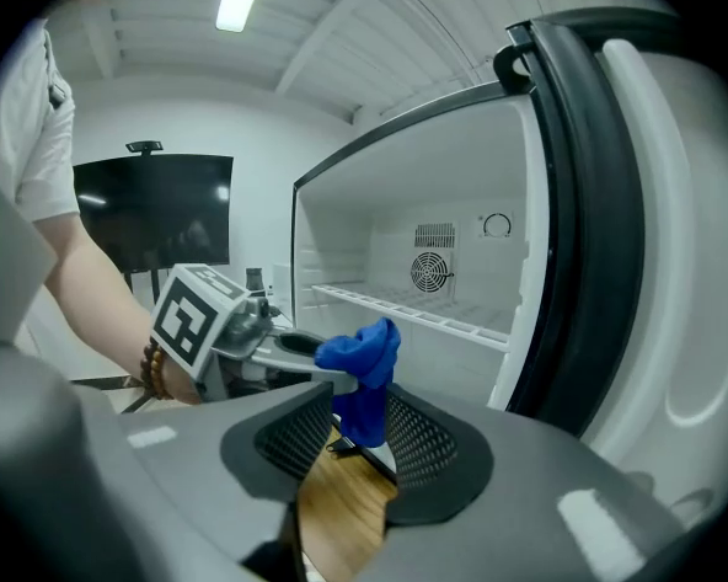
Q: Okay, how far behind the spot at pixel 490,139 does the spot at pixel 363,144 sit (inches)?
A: 2.6 inches
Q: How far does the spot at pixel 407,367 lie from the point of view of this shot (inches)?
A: 17.1 inches
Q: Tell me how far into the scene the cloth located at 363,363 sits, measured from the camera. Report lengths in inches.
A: 5.4 inches
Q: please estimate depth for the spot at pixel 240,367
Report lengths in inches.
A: 4.9 inches
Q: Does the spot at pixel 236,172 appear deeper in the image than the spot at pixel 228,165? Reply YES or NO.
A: YES
